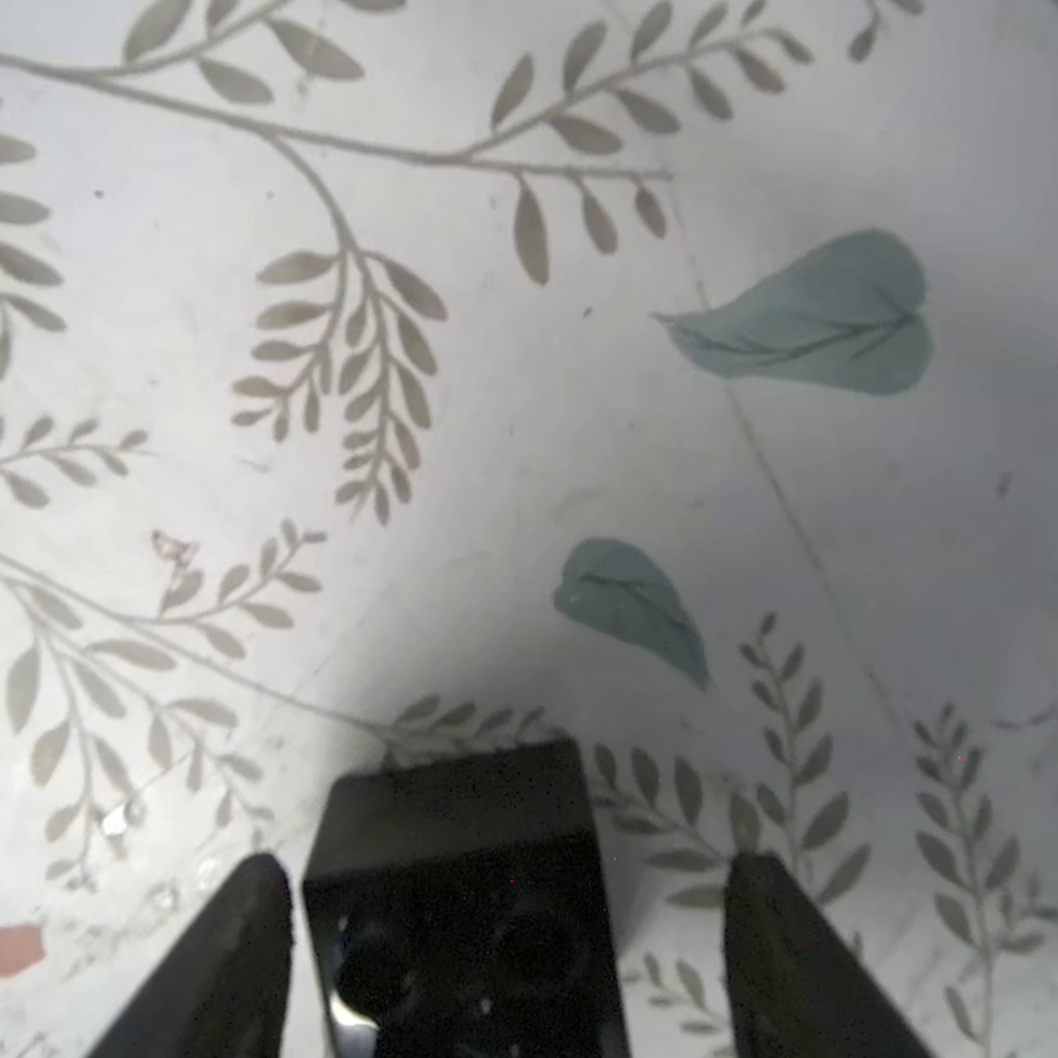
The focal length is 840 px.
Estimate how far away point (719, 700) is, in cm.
10.6
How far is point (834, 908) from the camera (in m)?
0.110
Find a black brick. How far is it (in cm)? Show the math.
Pixel: (469, 939)
Opposite edges: (319, 982), (613, 933)
Span in the image = √((613 - 319)² + (982 - 933)²) = 298 px
Physical span ≈ 3.1 cm
Distance from the camera = focal length × physical span / span in the image = 840 × 3.1 / 298 = 8.7 cm
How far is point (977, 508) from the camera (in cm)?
10.4
